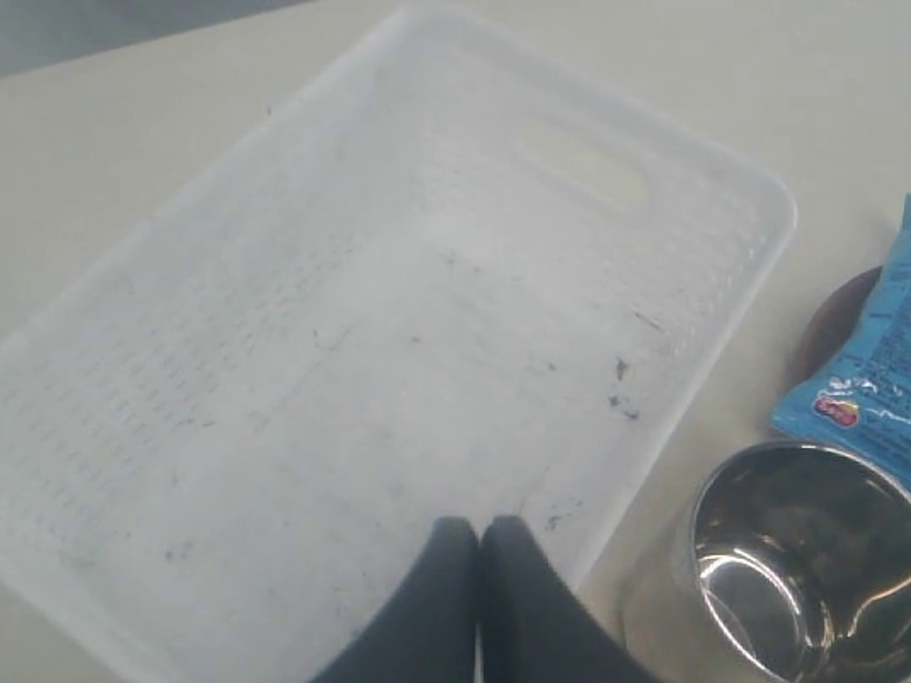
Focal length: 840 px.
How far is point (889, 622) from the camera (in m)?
0.23
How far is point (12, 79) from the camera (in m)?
0.36
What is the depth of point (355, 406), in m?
0.30
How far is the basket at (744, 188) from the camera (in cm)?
26.3
